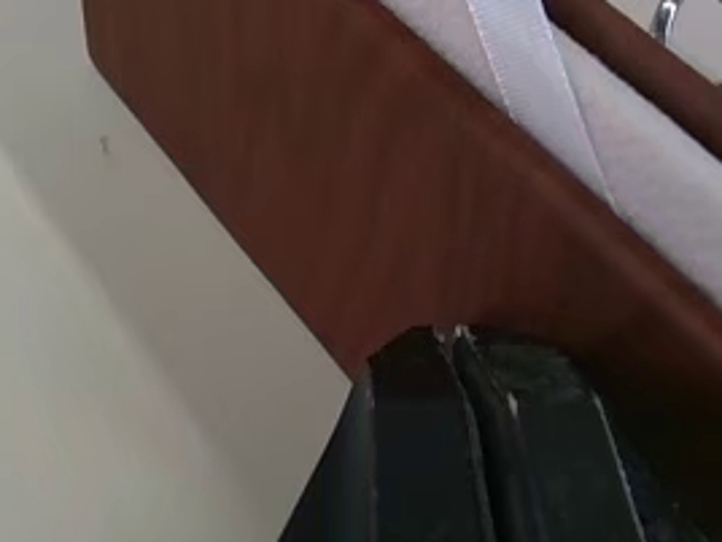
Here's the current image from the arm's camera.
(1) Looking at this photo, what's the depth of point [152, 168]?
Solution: 15.2 cm, roughly.
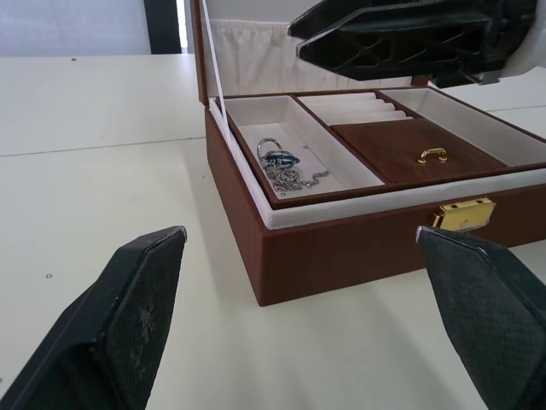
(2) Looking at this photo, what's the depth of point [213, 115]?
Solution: 25.4 cm, roughly.
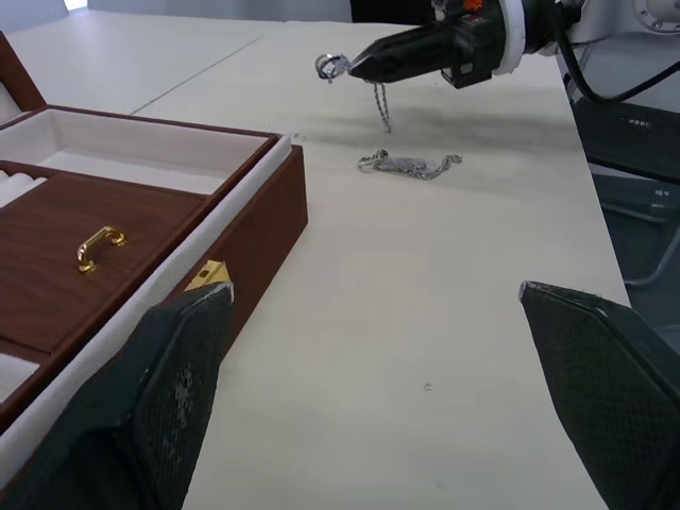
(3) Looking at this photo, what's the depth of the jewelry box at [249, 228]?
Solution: 17.9 cm, roughly.
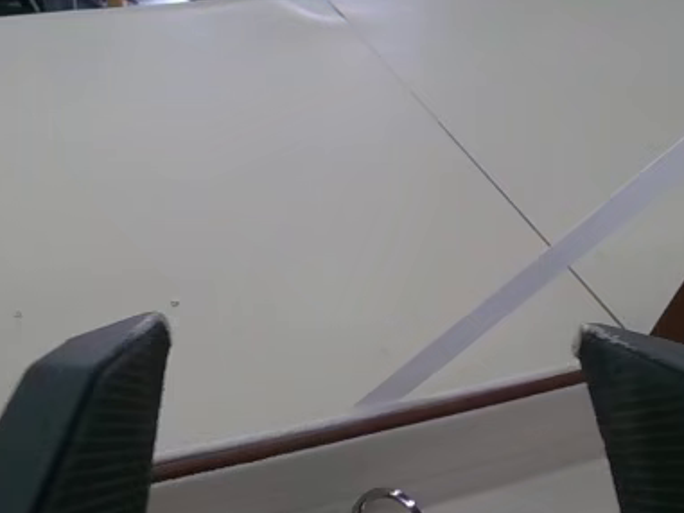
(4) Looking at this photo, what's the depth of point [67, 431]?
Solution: 6.5 cm, roughly.
